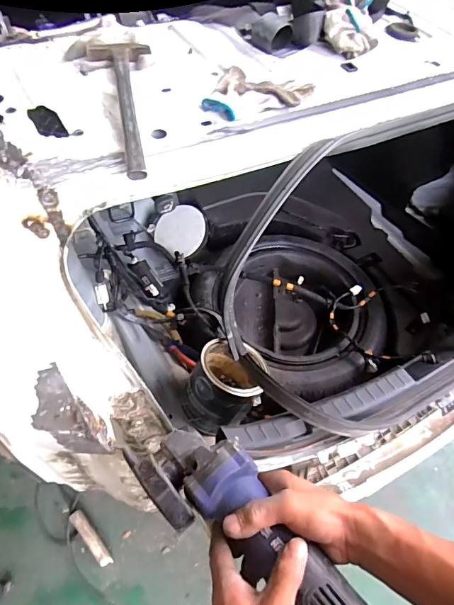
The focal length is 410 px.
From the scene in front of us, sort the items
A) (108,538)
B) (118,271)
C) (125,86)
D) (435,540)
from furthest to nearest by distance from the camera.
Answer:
(108,538)
(118,271)
(125,86)
(435,540)

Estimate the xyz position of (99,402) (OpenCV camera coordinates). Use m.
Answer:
(-0.145, 0.114, 0.457)

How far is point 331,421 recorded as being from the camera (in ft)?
2.211

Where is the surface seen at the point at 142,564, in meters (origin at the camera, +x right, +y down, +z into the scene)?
(-0.255, 0.786, 1.186)

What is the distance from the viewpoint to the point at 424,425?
0.991m

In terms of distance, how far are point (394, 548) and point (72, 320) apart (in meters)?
0.404

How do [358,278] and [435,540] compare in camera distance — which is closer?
[435,540]

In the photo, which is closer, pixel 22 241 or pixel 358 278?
pixel 22 241

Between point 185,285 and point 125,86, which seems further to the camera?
point 185,285

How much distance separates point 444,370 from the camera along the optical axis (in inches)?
31.00

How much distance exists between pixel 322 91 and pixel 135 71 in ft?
0.988

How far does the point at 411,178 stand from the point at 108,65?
42.44 inches

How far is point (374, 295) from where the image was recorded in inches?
45.32

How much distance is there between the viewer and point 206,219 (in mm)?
1312

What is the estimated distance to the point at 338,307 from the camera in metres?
1.124

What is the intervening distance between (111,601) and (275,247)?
114.2cm

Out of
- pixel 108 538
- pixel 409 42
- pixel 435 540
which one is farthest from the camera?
pixel 108 538

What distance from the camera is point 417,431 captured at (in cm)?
98.5

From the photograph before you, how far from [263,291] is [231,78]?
0.687 m

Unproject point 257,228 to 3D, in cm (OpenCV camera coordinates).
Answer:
(4.6, -11.0, 61.1)

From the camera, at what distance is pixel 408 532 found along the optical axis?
0.347 m

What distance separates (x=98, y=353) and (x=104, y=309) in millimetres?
581

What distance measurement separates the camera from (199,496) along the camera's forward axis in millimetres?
381
